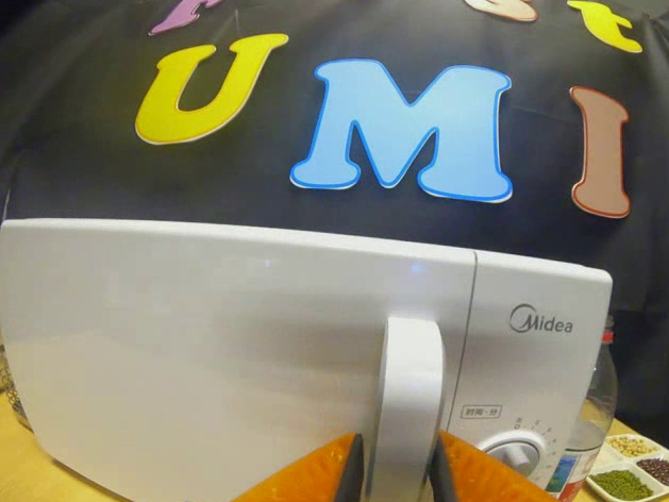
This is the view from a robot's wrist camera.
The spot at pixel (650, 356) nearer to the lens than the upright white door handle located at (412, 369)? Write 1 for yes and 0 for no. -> 0
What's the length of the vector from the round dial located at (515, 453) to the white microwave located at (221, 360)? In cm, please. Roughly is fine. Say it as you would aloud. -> fourteen centimetres
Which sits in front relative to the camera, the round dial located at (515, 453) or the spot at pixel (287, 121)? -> the round dial located at (515, 453)
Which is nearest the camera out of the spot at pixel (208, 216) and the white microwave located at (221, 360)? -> the white microwave located at (221, 360)
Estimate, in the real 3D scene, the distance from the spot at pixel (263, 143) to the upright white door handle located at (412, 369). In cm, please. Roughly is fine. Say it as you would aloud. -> fifty-two centimetres
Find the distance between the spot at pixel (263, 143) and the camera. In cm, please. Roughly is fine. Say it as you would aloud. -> fifty-four centimetres
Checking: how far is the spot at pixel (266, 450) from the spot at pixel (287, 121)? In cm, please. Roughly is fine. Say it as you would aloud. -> fifty-four centimetres
